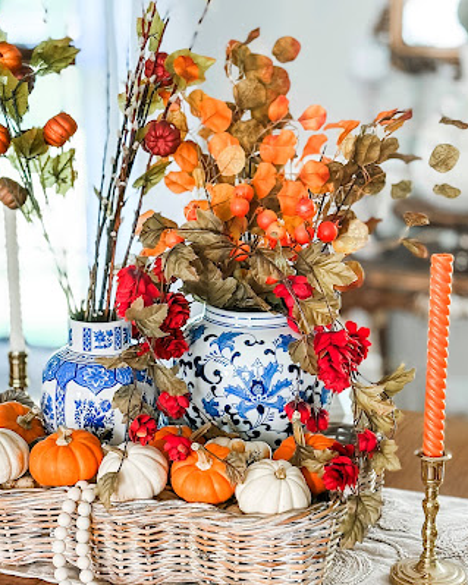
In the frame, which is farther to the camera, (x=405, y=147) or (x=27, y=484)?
(x=405, y=147)

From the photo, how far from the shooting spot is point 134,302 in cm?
121

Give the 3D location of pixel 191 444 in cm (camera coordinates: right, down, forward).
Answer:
(-5, 16, 123)

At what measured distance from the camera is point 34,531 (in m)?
1.29

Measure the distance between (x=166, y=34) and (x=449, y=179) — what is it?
31.5 inches

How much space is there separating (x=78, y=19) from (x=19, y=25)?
10.8 inches

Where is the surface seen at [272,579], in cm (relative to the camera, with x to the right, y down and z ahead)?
(4, 30, 121)

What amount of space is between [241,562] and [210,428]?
0.50 ft

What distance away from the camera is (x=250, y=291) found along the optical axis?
1.30 m

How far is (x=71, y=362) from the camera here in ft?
4.38

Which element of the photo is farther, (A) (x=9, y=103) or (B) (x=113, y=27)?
(B) (x=113, y=27)

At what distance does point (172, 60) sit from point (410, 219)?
0.32 m

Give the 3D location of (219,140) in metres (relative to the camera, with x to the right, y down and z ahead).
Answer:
(-0.02, -0.16, 1.24)

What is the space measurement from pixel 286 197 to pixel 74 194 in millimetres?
2120

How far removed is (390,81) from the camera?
2871 millimetres

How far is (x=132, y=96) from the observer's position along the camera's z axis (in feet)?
4.25

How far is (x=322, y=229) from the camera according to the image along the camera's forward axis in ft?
4.07

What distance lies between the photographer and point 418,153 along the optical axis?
2872mm

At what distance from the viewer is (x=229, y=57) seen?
129cm

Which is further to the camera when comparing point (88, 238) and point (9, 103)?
point (88, 238)

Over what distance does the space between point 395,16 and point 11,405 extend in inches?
69.3
